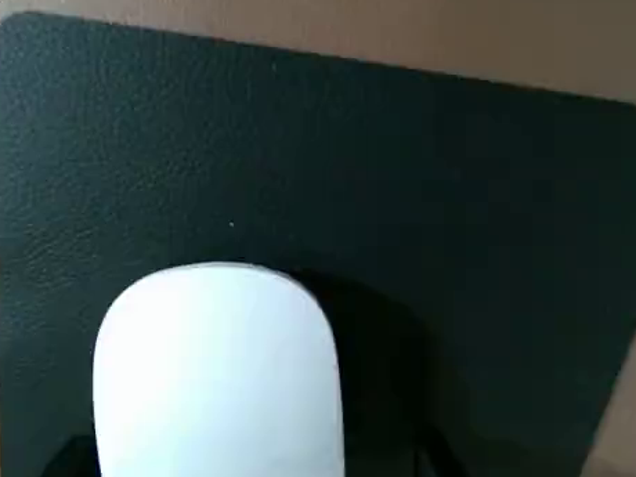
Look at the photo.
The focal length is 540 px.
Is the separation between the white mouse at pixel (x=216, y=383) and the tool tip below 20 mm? No
